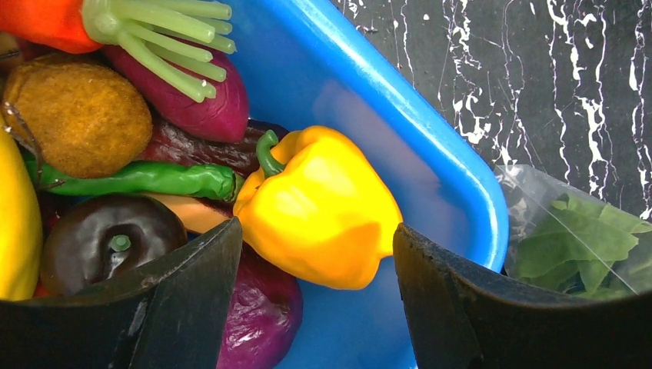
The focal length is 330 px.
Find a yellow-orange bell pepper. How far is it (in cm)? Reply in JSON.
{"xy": [317, 213], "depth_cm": 14.8}
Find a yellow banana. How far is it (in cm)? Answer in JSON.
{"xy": [21, 230], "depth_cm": 13.5}
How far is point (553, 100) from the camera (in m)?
0.293
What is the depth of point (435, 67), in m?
0.261
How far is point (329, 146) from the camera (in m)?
0.150
